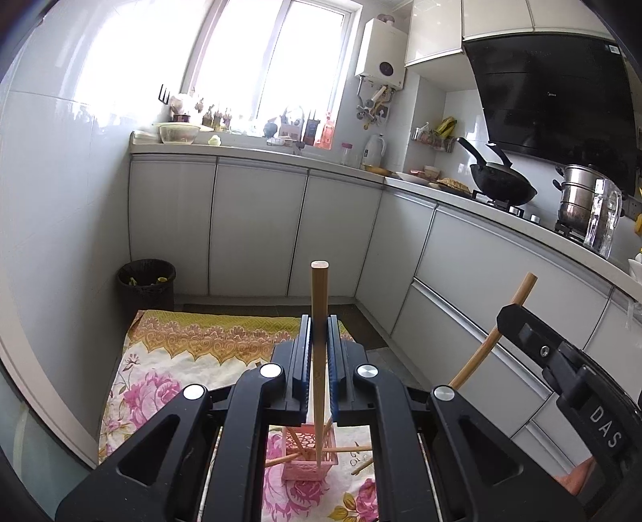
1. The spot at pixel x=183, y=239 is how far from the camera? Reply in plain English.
Maybe 38.1 inches.
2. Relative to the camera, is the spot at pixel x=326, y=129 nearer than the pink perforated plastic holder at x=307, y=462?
no
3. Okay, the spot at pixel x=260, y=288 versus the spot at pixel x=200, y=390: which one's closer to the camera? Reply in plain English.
Going with the spot at pixel x=200, y=390.
